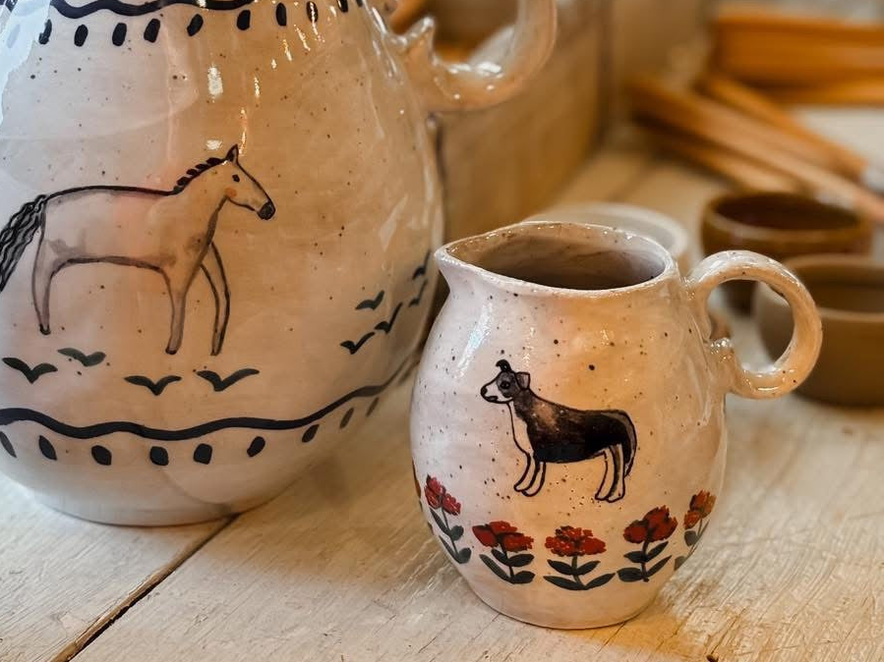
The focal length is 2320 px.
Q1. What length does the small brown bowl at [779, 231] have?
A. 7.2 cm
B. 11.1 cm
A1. A.

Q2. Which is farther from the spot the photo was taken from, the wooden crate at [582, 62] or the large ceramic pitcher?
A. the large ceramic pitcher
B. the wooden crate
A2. B.

